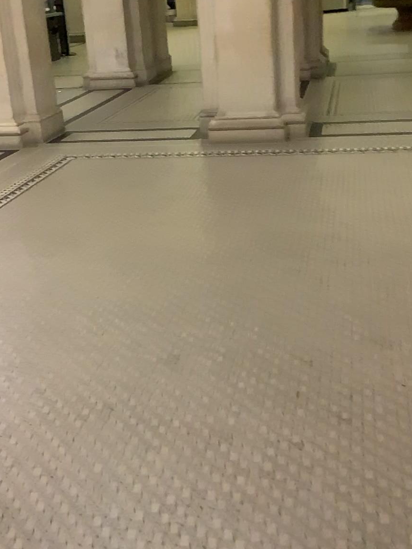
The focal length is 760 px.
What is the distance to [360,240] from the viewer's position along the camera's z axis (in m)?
4.33

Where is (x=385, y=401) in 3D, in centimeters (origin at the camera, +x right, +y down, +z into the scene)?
(65, 45, 279)

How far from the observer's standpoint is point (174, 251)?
435 cm

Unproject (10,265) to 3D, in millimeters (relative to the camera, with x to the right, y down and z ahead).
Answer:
(-1116, -49, 4311)

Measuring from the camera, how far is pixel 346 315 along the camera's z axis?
3.47m

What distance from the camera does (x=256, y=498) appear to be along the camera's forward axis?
7.73 feet

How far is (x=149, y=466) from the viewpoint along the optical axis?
8.27 ft

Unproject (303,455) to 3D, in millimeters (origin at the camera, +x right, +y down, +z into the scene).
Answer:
(316, 585, 2539)

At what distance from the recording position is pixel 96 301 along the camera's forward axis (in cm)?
377

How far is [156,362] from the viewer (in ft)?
10.4

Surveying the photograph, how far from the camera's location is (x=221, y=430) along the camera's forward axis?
8.83 feet

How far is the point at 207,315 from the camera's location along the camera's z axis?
11.7 feet

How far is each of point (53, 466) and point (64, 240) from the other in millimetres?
2279
